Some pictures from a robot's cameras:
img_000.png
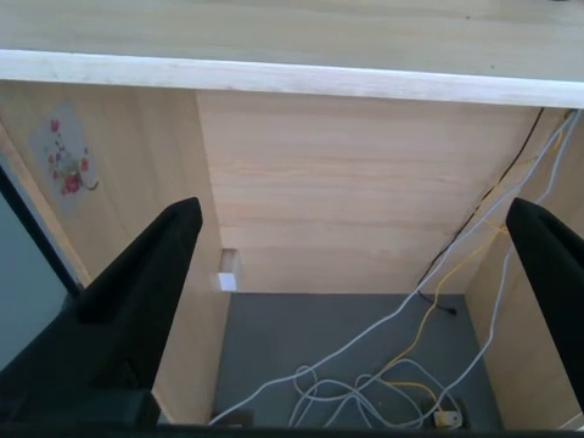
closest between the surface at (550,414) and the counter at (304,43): the counter at (304,43)
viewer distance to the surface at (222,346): 112.1 cm
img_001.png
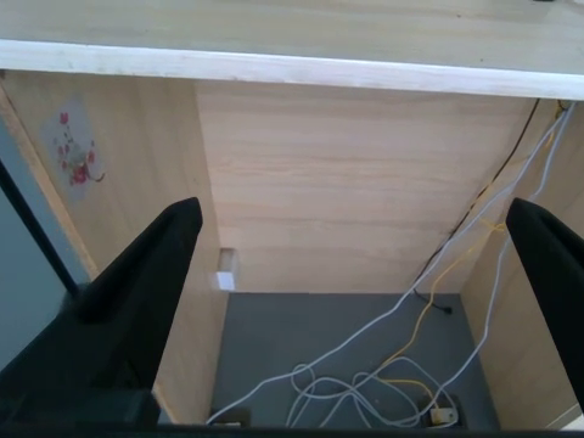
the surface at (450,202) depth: 98.2 cm
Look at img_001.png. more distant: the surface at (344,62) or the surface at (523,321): the surface at (523,321)
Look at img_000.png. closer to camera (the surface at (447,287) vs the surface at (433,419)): the surface at (433,419)
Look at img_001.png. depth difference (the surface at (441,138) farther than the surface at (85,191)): 49.8 cm
